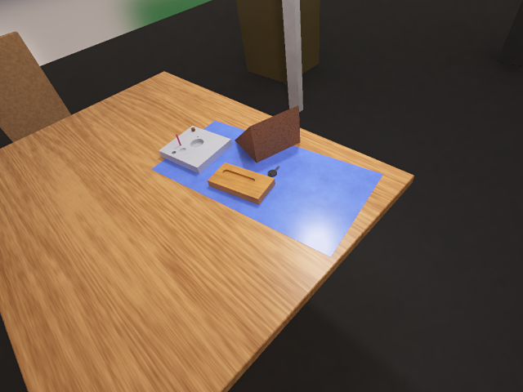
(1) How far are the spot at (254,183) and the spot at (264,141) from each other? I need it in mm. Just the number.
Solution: 137
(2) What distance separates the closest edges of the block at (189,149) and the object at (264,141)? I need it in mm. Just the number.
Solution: 18
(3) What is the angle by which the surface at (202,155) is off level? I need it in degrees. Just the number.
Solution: 0
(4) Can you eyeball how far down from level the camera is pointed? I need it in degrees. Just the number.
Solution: 46
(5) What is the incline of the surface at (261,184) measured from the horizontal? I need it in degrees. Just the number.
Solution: 0
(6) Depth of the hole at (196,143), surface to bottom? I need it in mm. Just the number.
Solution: 14
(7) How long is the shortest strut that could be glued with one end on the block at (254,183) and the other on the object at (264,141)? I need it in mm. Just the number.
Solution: 55
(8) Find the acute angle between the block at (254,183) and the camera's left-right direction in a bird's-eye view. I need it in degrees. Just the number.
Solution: 32
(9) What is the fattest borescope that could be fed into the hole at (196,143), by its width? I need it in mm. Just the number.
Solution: 45
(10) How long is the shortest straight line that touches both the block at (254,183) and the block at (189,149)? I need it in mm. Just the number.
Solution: 56
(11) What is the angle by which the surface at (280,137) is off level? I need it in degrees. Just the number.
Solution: 90
